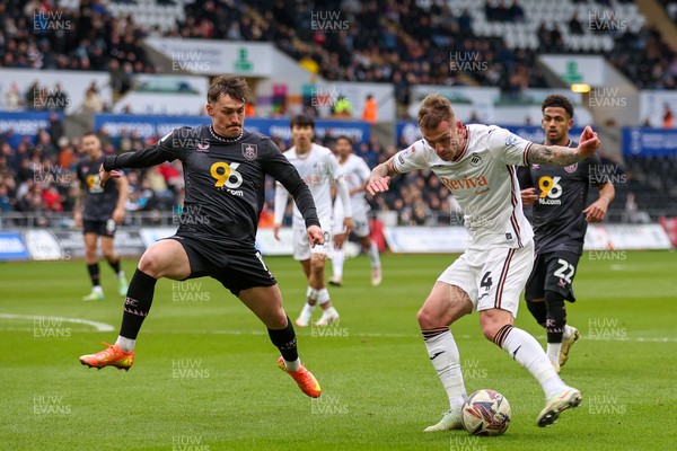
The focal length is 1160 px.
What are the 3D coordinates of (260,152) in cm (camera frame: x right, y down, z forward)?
(-60, -56, 890)

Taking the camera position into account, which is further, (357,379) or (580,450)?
(357,379)

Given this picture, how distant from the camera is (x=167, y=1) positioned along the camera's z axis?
4441 cm

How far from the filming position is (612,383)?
10.2 m

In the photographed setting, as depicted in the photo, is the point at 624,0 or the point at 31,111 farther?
the point at 624,0

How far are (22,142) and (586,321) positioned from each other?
2184cm

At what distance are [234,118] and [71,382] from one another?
3.39 m

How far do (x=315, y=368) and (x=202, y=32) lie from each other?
110 ft

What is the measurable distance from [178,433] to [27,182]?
1014 inches

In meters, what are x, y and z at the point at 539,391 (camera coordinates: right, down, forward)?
(1.69, 1.40, 9.73)

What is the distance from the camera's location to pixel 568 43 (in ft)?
183

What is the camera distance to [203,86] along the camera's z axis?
133 feet

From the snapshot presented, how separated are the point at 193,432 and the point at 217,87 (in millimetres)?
2576

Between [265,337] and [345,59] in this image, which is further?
[345,59]

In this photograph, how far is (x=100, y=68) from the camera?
38.9 meters

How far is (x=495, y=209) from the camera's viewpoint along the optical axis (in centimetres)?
837

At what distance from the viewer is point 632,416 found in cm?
849

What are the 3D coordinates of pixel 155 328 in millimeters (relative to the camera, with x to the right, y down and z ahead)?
(-2484, 1399, 15703)

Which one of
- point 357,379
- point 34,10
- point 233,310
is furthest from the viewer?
point 34,10

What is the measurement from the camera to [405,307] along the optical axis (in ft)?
60.9

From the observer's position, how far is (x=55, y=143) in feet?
113

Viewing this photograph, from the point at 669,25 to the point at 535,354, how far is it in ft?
179

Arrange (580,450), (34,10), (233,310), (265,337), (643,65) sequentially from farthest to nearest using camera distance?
(643,65) > (34,10) > (233,310) > (265,337) > (580,450)
